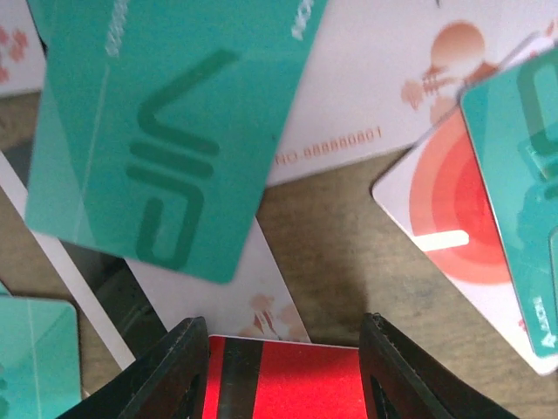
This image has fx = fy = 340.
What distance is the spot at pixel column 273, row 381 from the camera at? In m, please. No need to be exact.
Estimated at 0.10 metres.
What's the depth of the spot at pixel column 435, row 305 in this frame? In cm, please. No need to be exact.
That's 10 centimetres.
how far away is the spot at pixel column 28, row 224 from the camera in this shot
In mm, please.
Approximately 85 millimetres.
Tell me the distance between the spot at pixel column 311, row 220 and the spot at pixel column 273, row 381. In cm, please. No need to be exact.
About 5 centimetres, straight-line.
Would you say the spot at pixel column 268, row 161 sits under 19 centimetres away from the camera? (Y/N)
Y
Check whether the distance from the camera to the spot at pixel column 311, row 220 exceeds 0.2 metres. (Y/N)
N
